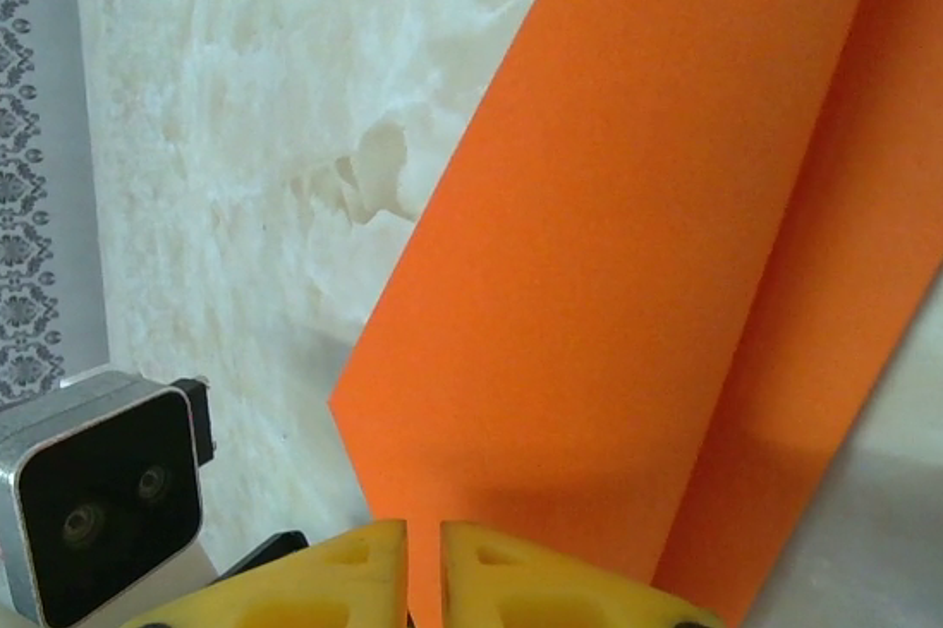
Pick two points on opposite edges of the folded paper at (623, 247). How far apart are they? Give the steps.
Physical span ≈ 6.1 cm
Opposite edges: (452, 157), (876, 380)
Span in the image = sqrt((876 - 452)^2 + (380 - 157)^2) = 479 px
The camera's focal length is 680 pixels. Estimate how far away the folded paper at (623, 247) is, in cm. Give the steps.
Depth = focal length * physical span / span in the image = 680 * 6.1 / 479 = 8.7 cm
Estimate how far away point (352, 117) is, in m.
0.194
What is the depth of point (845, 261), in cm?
8.3
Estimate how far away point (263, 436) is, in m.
0.289
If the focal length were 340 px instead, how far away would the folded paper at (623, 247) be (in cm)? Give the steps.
Depth = focal length * physical span / span in the image = 340 * 6.1 / 479 = 4.3 cm
